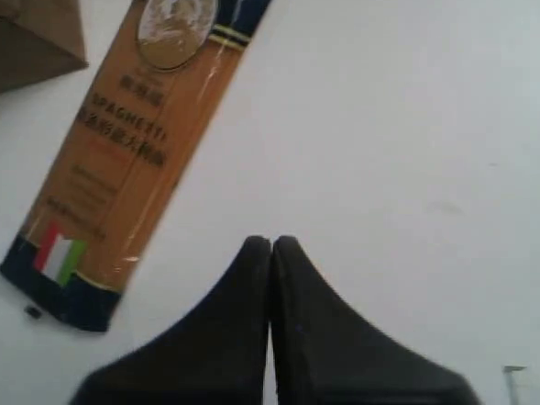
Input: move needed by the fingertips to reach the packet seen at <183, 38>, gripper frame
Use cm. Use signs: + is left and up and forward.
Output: 5.2, 4.8, 20.7
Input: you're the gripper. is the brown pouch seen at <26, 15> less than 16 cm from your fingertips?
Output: No
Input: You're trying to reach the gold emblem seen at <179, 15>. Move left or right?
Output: left
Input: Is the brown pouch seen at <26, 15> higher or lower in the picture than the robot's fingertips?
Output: Higher
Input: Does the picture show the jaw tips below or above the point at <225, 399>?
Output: Above
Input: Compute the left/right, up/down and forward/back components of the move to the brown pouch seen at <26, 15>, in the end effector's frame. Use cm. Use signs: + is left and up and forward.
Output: 14.7, 6.2, 19.7
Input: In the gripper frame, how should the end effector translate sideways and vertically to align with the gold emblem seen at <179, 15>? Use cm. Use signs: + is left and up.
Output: 5.6, 6.2
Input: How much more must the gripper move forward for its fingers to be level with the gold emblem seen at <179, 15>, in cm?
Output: 21.5
